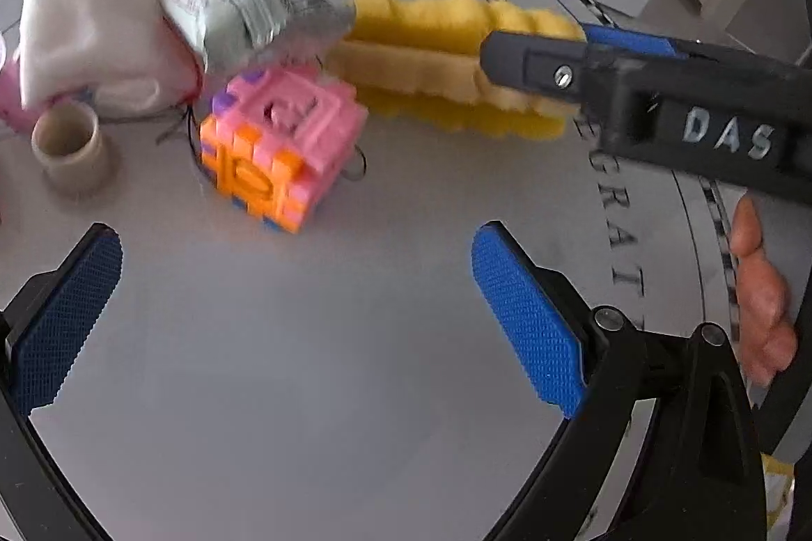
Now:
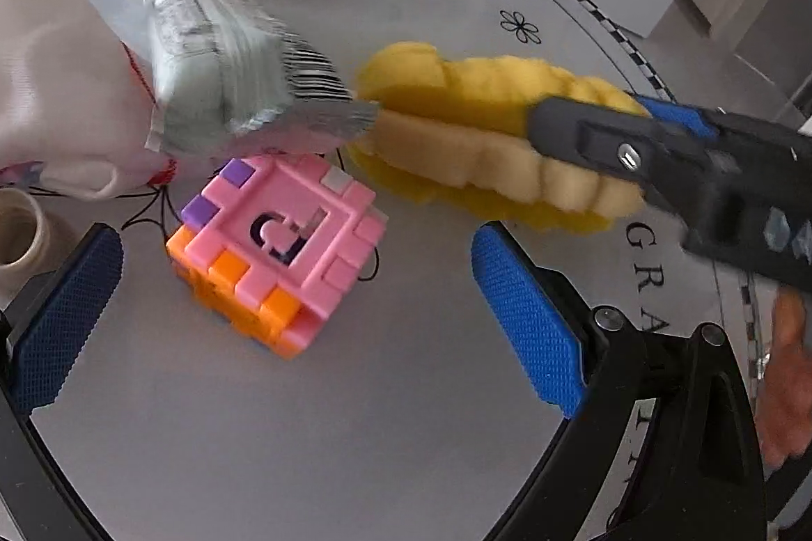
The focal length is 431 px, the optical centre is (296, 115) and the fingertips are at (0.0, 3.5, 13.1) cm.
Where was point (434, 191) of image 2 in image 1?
[398, 106]
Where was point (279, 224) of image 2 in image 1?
[284, 108]
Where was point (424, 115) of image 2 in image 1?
[383, 42]
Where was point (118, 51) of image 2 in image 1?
[153, 1]
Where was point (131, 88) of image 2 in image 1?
[166, 29]
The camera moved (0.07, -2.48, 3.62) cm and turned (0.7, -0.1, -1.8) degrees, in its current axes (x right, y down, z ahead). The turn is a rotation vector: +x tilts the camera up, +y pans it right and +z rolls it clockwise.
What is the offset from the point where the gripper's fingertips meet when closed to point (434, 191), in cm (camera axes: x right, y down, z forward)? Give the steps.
Match in image 1: (398, 106)
Lens distortion: small
Corrected for the turn = (398, 106) rotated by (-0.7, 0.1, 1.8) degrees = (399, 114)
Parallax in y = 114 - 191 = -77 px
Pixels from centre = 114 - 115 = -1 px
Depth = (focal length × move down - pixels from centre × move ahead) / parallax = (431 × (-2.48) - (-1) × 3.62) / (-77) = (-1068.88 - (-3.62)) / (-77) = -1065.26 / (-77) = 13.8 cm
Right of the camera ≈ 4.7 cm
Down from the camera ≈ 2.6 cm
Offset = (right, down, depth) - fingertips = (4.7, 2.6, 13.8) - (0.0, 3.5, 13.1) = (4.7, -0.9, 0.7) cm
Is that point where the fingertips would close? maybe
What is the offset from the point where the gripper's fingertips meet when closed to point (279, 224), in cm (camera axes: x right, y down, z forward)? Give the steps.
Match in image 1: (284, 108)
Lens distortion: small
Corrected for the turn = (284, 108) rotated by (-0.7, 0.1, 1.8) degrees = (285, 113)
Parallax in y = 113 - 224 = -111 px
Pixels from centre = 113 - 115 = -2 px
Depth = (focal length × move down - pixels from centre × move ahead) / parallax = (431 × (-2.48) - (-2) × 3.62) / (-111) = (-1068.88 - (-7.24)) / (-111) = -1061.64 / (-111) = 9.6 cm
Right of the camera = (x - centre x) × depth / focal length = (279 - 296) × 9.6 / 431 = -0.4 cm
Down from the camera = (y - centre y) × depth / focal length = (224 - 115) × 9.6 / 431 = 2.4 cm
Offset = (right, down, depth) - fingertips = (-0.4, 2.4, 9.6) - (0.0, 3.5, 13.1) = (-0.4, -1.1, -3.5) cm
Is that point where the fingertips would close? no
